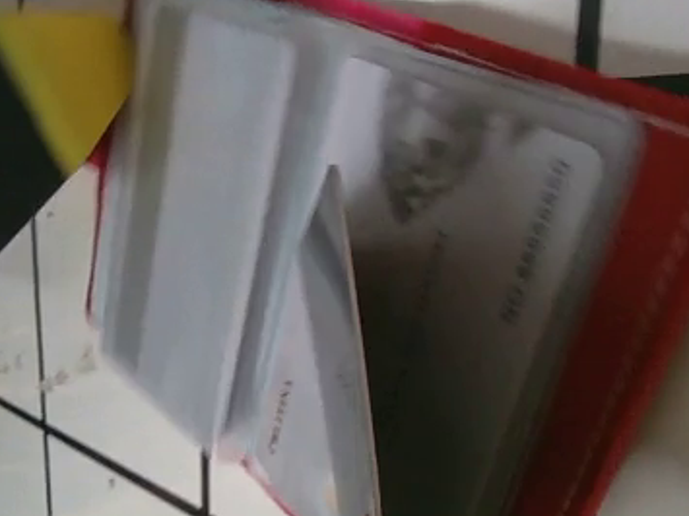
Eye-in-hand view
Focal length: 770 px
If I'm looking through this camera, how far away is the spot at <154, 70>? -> 0.182 meters
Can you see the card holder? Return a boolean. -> True
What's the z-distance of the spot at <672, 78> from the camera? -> 0.104 meters
